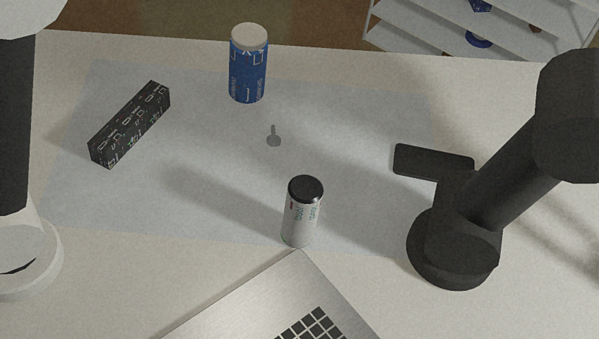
For the log: distance between the key at (273, 138) and the jar at (247, 62)? No need to be exact. Write numbers in words.
fourteen centimetres
Assess if the spot at (142, 300) is at a larger distance from the camera than the key at (273, 138).
no
Need depth of the phone at (427, 162) from the camera. No need to be exact. Write numbers in words.
one hundred twelve centimetres
Estimate how far the phone at (427, 162) lies from the spot at (142, 300) in the physical scene. No need to be exact. Write numbers in words.
fifty-five centimetres
